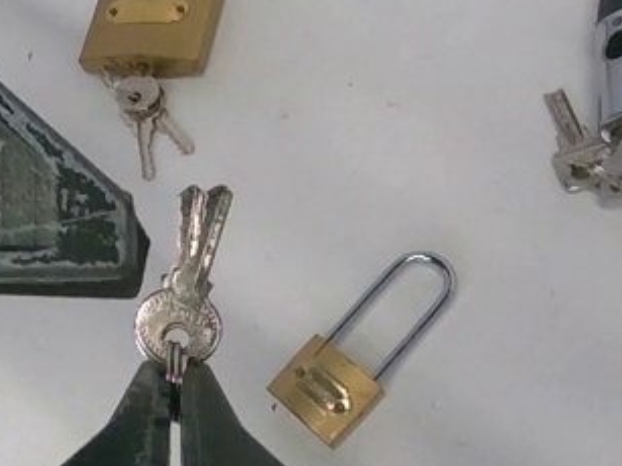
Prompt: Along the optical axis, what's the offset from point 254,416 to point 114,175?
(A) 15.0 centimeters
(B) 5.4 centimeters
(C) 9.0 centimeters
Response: (B)

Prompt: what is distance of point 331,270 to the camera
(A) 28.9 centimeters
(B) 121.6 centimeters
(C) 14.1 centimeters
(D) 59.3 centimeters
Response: (A)

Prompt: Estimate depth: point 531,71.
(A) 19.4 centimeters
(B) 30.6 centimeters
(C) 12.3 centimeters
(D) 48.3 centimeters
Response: (B)

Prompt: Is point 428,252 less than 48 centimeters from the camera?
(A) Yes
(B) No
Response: (A)

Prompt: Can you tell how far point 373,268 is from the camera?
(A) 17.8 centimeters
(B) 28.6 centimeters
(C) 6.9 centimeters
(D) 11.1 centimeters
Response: (B)

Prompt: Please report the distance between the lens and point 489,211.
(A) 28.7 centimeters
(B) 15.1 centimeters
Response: (A)

